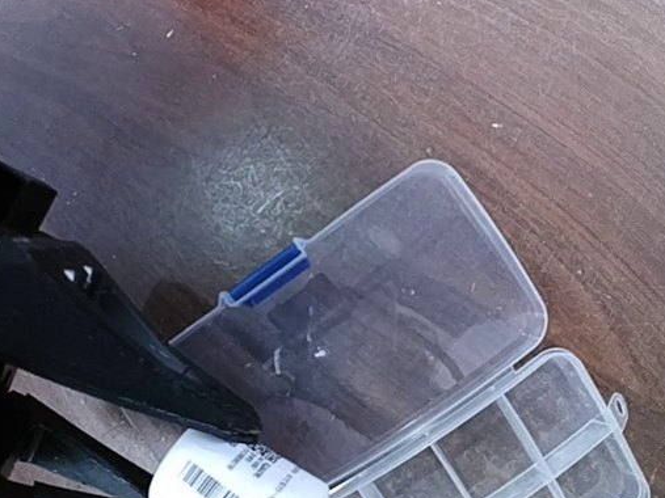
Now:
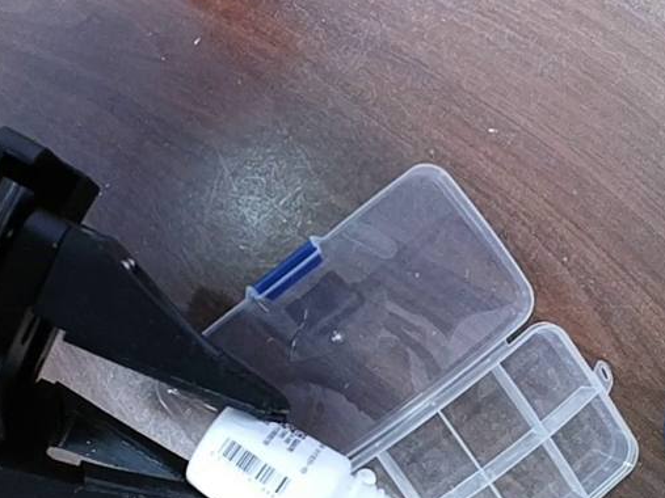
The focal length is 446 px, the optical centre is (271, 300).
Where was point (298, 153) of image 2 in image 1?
[278, 155]
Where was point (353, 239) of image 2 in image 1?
[340, 249]
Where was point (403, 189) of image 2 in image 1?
[401, 189]
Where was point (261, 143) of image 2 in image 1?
[237, 144]
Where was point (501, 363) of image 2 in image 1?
[506, 393]
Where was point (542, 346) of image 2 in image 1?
[552, 372]
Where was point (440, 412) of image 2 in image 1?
[433, 444]
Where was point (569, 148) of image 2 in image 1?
[583, 145]
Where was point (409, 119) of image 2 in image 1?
[403, 114]
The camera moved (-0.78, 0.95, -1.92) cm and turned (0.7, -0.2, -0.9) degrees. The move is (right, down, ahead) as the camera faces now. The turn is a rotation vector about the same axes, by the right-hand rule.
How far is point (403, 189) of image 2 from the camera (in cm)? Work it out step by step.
Same point in image 1: (401, 189)
Lens distortion: too large to triangulate
Depth by eye ~ 16.8 cm
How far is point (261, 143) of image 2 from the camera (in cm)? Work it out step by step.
Same point in image 1: (237, 144)
Lens distortion: too large to triangulate
Depth by eye ~ 19.2 cm
